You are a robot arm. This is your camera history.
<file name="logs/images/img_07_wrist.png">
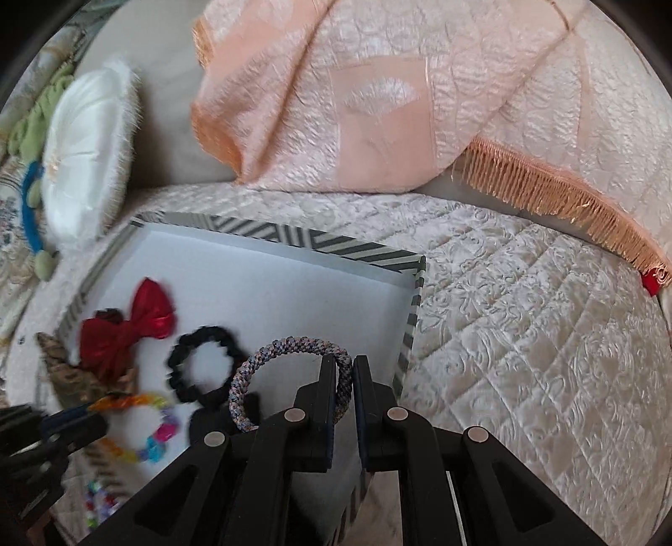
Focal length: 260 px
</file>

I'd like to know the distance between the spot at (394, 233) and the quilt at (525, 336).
From the spot at (394, 233) to the quilt at (525, 336) it is 14.4 centimetres.
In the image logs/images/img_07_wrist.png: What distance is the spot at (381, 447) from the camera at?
In camera coordinates, the spot at (381, 447) has a depth of 6.8 centimetres.
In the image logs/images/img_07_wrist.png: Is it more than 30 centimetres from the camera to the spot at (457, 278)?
No.
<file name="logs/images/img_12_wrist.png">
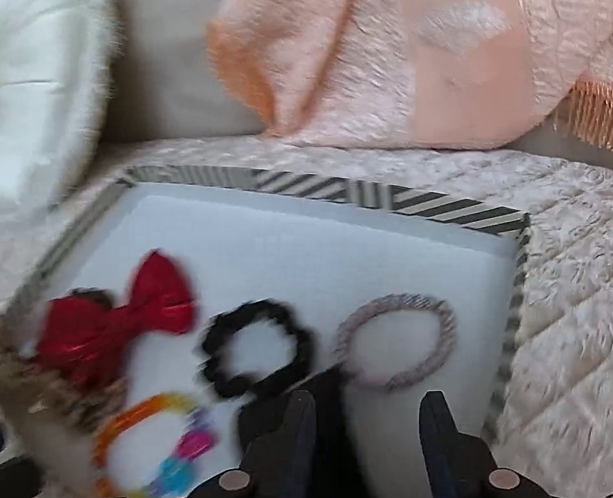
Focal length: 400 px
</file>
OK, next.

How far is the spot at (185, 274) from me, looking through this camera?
From where the picture was taken, the spot at (185, 274) is about 26.6 centimetres away.
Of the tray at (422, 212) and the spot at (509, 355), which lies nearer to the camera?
Looking at the tray at (422, 212) and the spot at (509, 355), the camera sits closer to the spot at (509, 355).
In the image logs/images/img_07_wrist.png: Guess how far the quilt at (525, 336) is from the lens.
The camera sees the quilt at (525, 336) at a depth of 15.5 centimetres.
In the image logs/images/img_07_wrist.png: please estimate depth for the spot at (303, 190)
Along the camera's viewing axis, the spot at (303, 190) is 27.7 centimetres out.
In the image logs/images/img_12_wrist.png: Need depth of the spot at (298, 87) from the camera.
The distance between the lens and the spot at (298, 87) is 34.2 centimetres.
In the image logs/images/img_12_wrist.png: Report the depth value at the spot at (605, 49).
The spot at (605, 49) appears at a camera distance of 19.3 centimetres.
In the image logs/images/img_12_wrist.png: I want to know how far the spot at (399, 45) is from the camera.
From where the picture was taken, the spot at (399, 45) is about 28.9 centimetres away.
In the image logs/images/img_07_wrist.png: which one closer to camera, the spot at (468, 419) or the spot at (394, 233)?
Of the spot at (468, 419) and the spot at (394, 233), nearest the camera position is the spot at (468, 419).
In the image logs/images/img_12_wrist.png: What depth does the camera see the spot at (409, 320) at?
Looking through the camera, the spot at (409, 320) is about 20.0 centimetres away.
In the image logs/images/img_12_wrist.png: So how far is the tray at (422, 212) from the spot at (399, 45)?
The estimated distance from the spot at (399, 45) to the tray at (422, 212) is 15.8 centimetres.
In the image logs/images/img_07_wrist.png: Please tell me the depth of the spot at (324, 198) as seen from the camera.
The spot at (324, 198) sits 27.0 centimetres from the camera.
